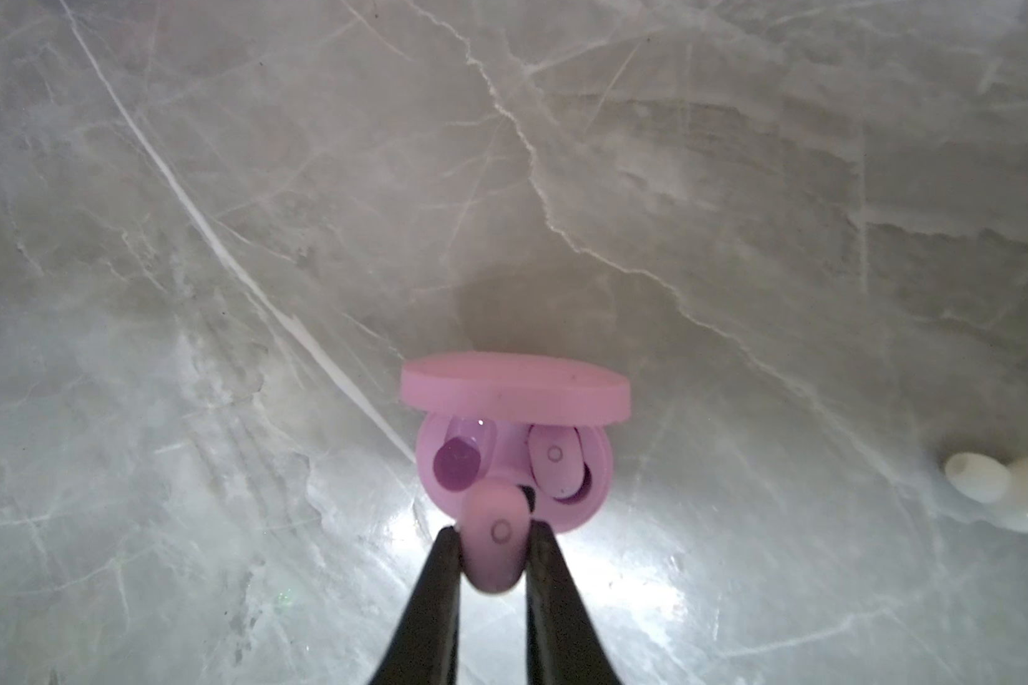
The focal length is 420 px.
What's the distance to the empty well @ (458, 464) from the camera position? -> ~133 mm.
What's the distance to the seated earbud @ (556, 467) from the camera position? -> ~118 mm.
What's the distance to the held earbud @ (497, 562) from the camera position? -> ~84 mm.
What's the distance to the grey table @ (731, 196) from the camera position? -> ~137 mm.
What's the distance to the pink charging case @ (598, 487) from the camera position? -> ~122 mm.
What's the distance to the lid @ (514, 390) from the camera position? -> ~91 mm.
